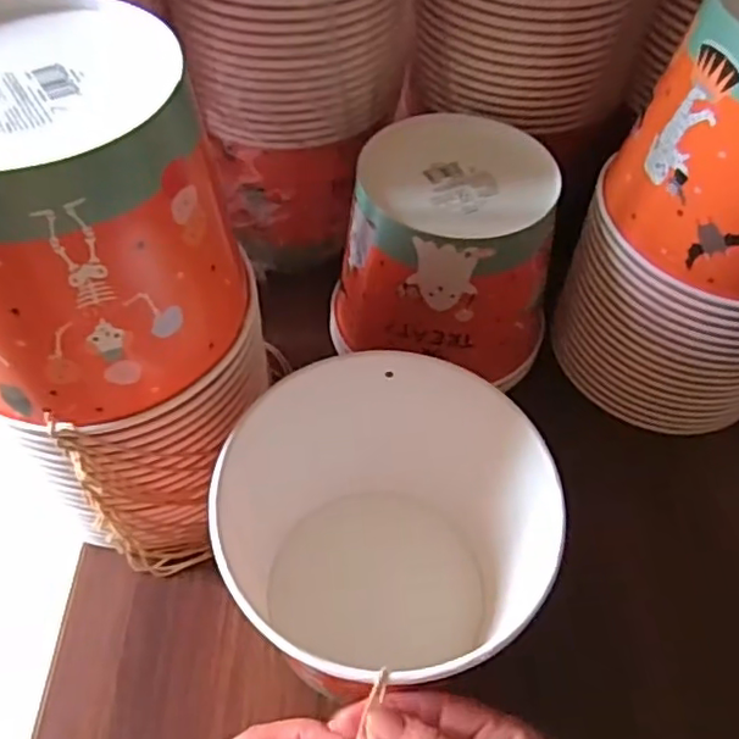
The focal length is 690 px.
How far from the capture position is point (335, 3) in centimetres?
40.6

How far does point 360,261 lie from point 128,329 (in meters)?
0.201

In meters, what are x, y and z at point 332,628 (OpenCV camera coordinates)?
(-0.023, 0.159, 0.426)

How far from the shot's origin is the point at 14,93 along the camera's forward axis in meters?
0.284

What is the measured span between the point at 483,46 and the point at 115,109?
0.287 meters

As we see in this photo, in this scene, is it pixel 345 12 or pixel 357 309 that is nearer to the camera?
pixel 345 12

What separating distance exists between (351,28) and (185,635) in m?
0.384

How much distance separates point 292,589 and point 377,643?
0.203 feet

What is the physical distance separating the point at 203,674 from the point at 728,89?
0.421 meters

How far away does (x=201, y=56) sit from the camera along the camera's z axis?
1.459ft

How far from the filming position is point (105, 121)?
0.273 m

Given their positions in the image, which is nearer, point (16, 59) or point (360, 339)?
point (16, 59)

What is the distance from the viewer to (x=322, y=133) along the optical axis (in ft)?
1.575

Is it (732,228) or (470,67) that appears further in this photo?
(470,67)

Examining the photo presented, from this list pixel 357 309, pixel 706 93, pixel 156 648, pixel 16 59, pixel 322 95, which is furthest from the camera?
pixel 357 309

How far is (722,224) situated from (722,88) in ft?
0.236

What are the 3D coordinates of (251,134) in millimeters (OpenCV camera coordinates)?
(-80, -160, 472)

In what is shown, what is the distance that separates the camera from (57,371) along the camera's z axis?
30.3cm

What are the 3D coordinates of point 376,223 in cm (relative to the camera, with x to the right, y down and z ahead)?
(0.4, -9.2, 44.0)

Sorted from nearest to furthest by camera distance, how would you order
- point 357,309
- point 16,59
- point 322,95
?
point 16,59 → point 322,95 → point 357,309

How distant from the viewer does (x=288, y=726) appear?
11.31 inches

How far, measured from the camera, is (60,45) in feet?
0.993

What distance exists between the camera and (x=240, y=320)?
37.1 cm
